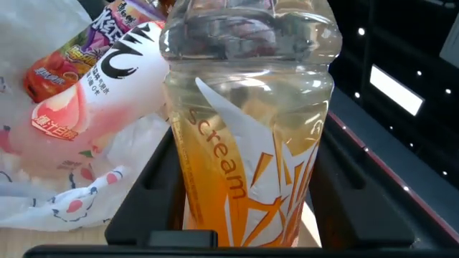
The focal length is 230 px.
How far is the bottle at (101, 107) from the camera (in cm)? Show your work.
True size ≈ 5.2 cm
Endpoints: (79, 80), (119, 130)
Apparent size = √((119 - 79)² + (130 - 80)²) = 64 px
Depth = focal length · true size / apparent size = 230 · 5.2 / 64 = 18.7 cm
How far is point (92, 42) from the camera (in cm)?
25.6
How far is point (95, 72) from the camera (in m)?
0.190
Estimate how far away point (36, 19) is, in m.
0.263
